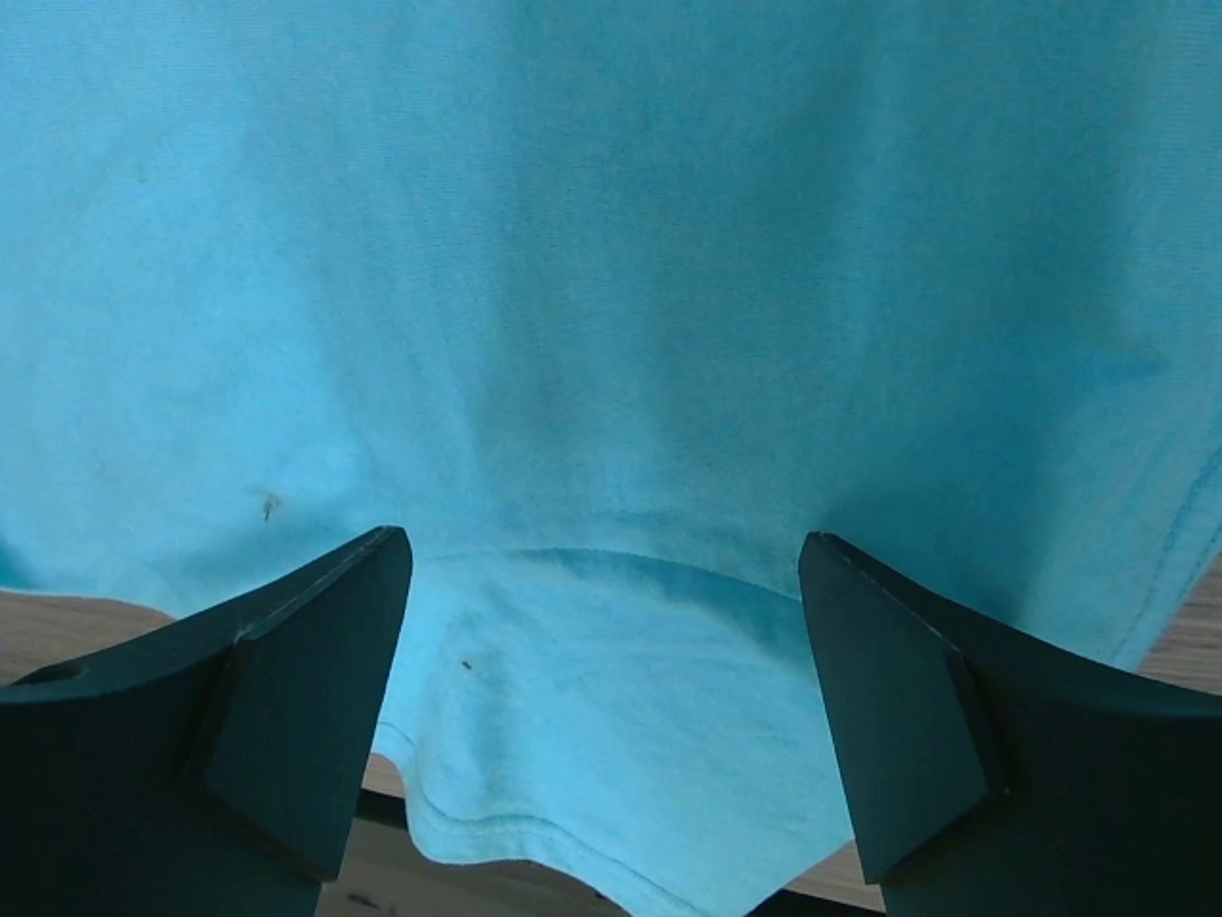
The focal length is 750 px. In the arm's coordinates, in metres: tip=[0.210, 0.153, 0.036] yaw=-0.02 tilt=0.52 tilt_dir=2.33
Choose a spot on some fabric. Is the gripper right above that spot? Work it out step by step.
Fabric: pixel (631, 295)
Going straight down, the gripper lands at: (634, 499)
Offset right in the picture: about 0.000 m
Offset up in the picture: about 0.046 m
Picture right, in the arm's axes = (cos(yaw), sin(yaw)) = (cos(-0.02), sin(-0.02)) = (1.000, -0.020)
Picture up, in the arm's axes = (-sin(yaw), cos(yaw)) = (0.020, 1.000)
Move = offset right * picture right + offset up * picture up = 0.000 * (1.000, -0.020) + 0.046 * (0.020, 1.000) = (0.001, 0.046) m
Target = tip + move = (0.210, 0.153) + (0.001, 0.046) = (0.211, 0.199) m
Distance to move = sqrt(0.001^2 + 0.046^2) = 0.046 m
Lined up (within 0.02 m)? 0.046 >= 0.02, so no
